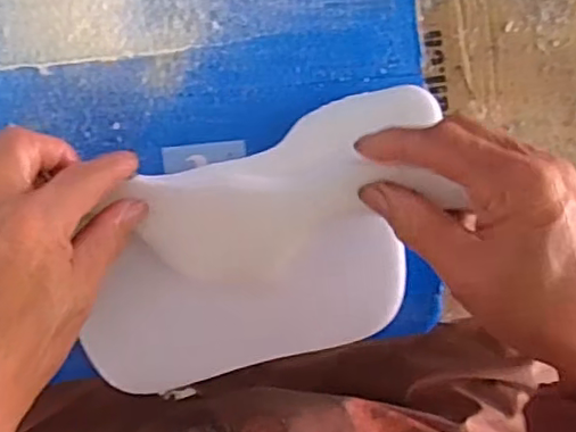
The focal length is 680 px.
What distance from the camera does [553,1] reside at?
0.420 m

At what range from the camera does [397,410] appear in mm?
455

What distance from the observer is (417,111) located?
14.68 inches

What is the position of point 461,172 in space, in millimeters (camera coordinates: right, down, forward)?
(74, -19, 299)

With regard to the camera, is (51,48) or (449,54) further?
(449,54)

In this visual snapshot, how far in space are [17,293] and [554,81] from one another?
1.071 ft

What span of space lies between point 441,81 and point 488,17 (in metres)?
0.047

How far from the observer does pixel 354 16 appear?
15.59 inches

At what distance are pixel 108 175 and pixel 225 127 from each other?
0.082 metres

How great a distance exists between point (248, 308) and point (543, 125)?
0.208 meters

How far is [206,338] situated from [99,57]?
0.165 metres

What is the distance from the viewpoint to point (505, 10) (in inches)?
16.32

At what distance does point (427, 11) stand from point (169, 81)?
155 millimetres

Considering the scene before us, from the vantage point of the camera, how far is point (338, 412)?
44.2 centimetres

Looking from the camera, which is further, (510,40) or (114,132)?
(510,40)

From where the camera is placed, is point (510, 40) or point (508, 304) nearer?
point (508, 304)

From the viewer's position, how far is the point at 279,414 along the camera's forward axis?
434 mm

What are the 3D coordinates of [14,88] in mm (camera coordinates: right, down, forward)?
(-148, -69, 367)

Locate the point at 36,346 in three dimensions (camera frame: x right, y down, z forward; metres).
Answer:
(-0.105, 0.055, 0.281)

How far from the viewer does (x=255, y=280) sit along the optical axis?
0.368 m

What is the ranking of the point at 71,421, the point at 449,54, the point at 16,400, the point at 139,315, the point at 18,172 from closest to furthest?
1. the point at 16,400
2. the point at 18,172
3. the point at 139,315
4. the point at 449,54
5. the point at 71,421

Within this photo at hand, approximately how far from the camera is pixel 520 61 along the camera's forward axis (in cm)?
41.6

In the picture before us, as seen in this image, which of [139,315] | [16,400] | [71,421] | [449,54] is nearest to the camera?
[16,400]
